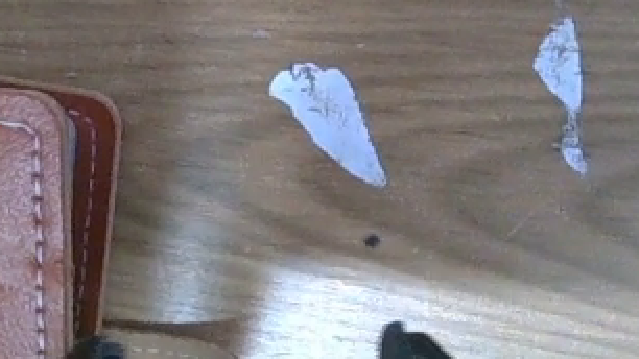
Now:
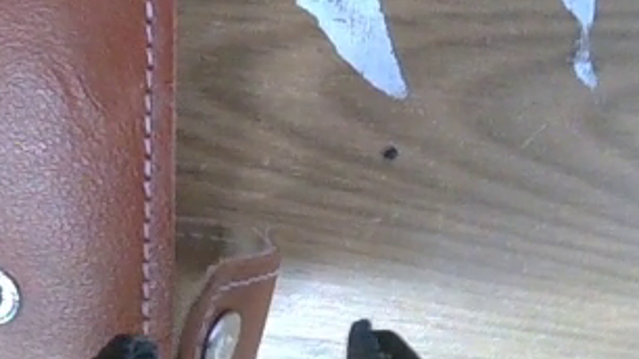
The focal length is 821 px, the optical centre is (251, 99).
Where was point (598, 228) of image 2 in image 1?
[595, 317]
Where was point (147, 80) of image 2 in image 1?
moved
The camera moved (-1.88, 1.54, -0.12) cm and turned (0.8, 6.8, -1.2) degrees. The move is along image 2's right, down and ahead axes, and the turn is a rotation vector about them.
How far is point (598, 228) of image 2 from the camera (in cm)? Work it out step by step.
Match in image 1: (595, 317)
Lens distortion: small
Without the rotation = (595, 317) rotated by (-0.8, -6.8, 1.2) degrees = (482, 326)
Shift in x = 482 - 598 = -116 px
Pixels from centre = 482 - 251 = 231 px
Depth = (focal length * move right - pixels from centre * move ahead) / shift = (821 * (-1.88) - 231 * (-0.12)) / (-116) = (-1543.48 - (-27.72)) / (-116) = -1515.76 / (-116) = 13.1 cm
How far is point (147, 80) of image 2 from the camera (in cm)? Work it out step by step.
Match in image 1: it moved, so can't triangulate
Depth by eye ~ 10.5 cm
